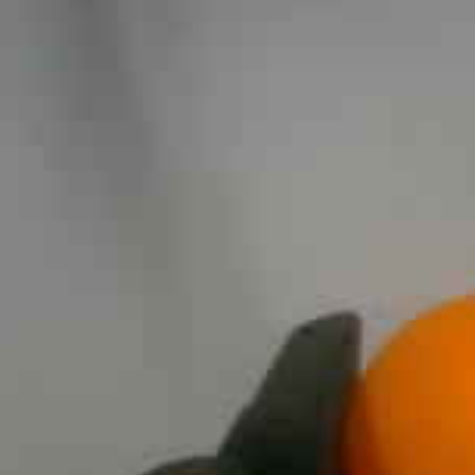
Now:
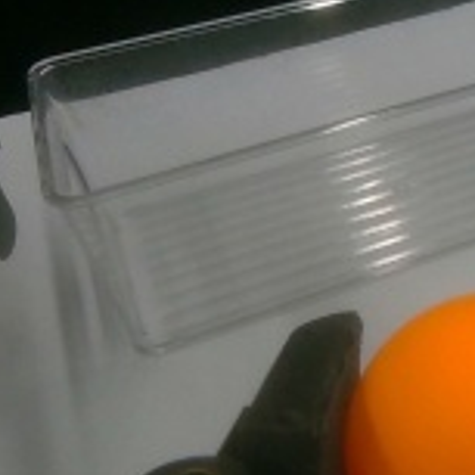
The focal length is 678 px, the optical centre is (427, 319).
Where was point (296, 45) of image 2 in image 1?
out of view
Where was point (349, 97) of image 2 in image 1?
out of view
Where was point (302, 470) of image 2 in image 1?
on the gripper
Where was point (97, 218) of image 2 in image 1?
out of view
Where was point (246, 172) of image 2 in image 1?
out of view
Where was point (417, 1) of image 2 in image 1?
out of view
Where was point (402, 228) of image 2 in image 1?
out of view
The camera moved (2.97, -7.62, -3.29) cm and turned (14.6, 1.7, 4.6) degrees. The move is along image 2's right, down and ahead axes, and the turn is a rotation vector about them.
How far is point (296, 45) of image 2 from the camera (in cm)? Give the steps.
Match in image 1: out of view, so can't triangulate
Depth by eye ≈ 29.0 cm
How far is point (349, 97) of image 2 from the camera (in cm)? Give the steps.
Match in image 1: out of view, so can't triangulate
Depth by eye ≈ 31.9 cm
